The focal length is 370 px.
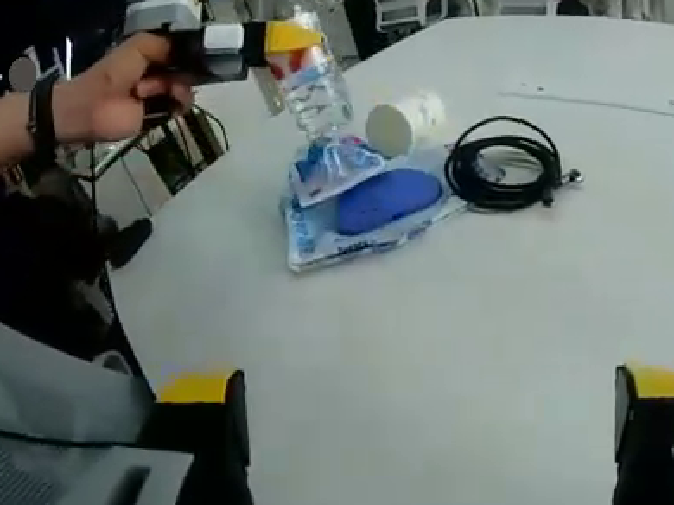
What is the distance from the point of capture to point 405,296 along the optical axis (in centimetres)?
26.9

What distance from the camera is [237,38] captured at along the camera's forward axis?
24.2 centimetres

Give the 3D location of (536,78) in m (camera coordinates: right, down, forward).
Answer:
(0.296, -0.269, 0.453)

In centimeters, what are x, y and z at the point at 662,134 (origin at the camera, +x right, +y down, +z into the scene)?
(34.9, -12.7, 26.5)

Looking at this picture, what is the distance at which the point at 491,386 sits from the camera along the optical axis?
193 millimetres

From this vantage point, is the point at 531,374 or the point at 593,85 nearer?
the point at 531,374

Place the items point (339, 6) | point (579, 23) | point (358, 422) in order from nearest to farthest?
point (358, 422), point (579, 23), point (339, 6)

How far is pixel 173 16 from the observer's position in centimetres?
23.5

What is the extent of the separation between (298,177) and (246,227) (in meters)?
0.10

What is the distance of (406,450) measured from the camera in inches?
7.38

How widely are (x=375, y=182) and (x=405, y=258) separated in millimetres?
108

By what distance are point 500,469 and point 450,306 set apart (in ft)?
0.39

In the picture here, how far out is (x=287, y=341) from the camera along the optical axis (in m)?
0.28

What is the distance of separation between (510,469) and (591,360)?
0.08 m

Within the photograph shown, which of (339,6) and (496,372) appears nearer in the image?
(496,372)

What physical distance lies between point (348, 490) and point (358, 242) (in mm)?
204

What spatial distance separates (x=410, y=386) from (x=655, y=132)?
14.70 inches

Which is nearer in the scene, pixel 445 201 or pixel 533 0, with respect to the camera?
pixel 445 201

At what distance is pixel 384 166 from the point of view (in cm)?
38.5

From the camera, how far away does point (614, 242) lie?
216 mm

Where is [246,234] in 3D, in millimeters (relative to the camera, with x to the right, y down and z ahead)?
(-108, -20, 425)

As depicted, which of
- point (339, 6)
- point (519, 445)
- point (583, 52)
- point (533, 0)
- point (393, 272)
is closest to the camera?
point (519, 445)

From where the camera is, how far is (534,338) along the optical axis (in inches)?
7.88
